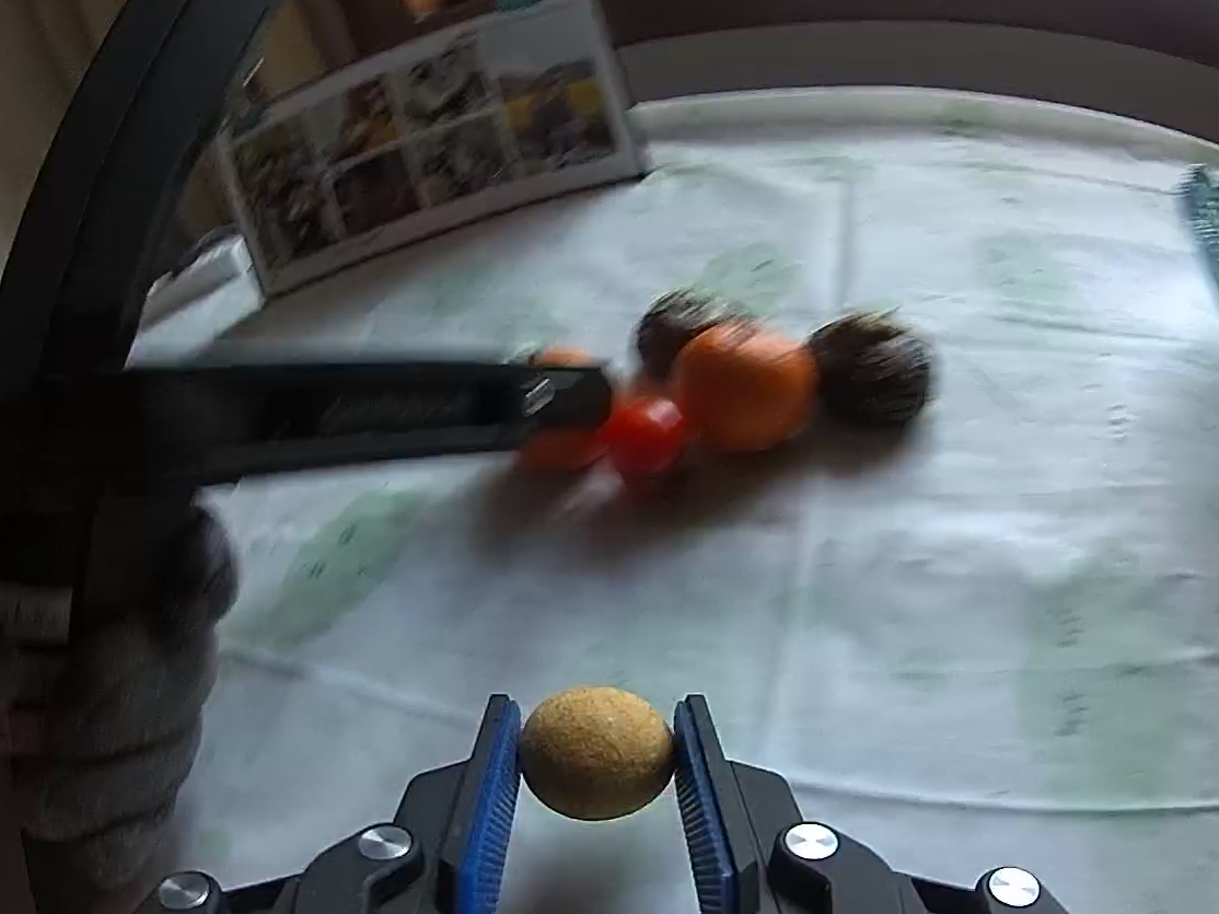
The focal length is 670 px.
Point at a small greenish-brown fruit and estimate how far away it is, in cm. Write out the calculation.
Position in the image: (595, 752)
Opposite edges: (596, 686), (596, 820)
Apparent size = 820 - 686 = 134 px
True size ≈ 2.3 cm
Distance = focal length · true size / apparent size = 670 · 2.3 / 134 = 11.5 cm
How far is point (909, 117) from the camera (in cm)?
35.5
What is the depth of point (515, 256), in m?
0.344
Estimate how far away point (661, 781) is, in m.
0.110
